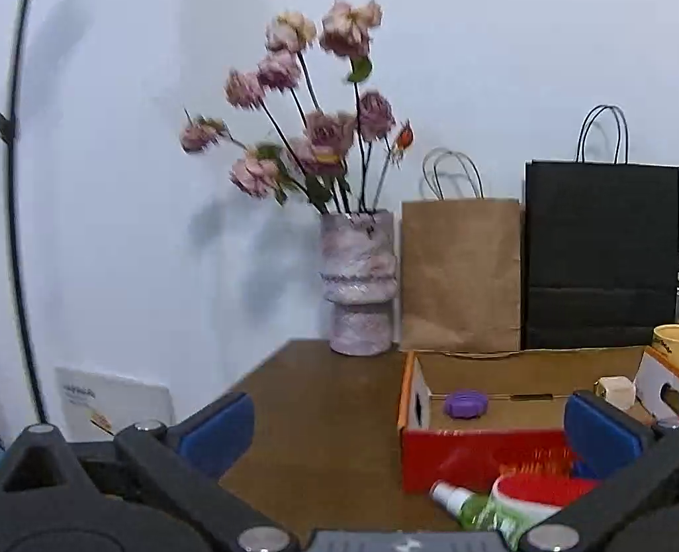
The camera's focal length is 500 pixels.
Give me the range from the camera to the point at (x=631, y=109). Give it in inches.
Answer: ~28.8 in
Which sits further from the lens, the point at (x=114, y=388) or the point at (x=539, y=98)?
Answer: The point at (x=114, y=388)
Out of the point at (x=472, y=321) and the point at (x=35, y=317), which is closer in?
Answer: The point at (x=472, y=321)
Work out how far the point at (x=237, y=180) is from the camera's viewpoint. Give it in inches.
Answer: ~28.6 in
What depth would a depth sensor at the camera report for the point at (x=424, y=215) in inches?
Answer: ~32.9 in
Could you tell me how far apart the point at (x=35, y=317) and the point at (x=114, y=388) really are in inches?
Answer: ~13.8 in
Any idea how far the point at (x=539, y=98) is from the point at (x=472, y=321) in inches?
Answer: ~16.1 in
